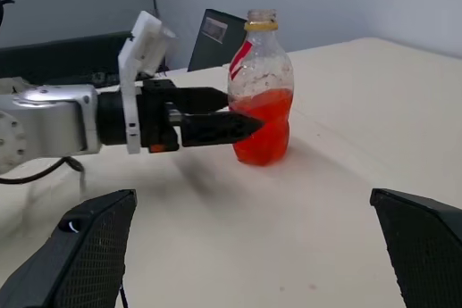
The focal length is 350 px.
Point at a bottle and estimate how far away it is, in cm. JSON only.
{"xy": [261, 72], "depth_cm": 33.0}
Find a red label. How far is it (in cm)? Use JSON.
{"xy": [235, 67], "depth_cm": 33.4}
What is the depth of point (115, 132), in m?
0.308
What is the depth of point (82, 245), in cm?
6.8
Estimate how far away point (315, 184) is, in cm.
34.8
